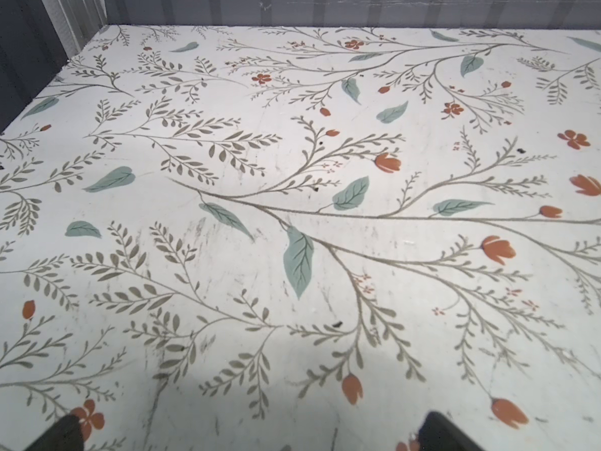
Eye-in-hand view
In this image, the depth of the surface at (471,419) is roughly 14 centimeters.
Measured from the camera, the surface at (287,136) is 24 centimeters away.
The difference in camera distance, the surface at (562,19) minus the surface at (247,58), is 7 centimeters.
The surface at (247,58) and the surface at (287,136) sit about 11 centimeters from each other.
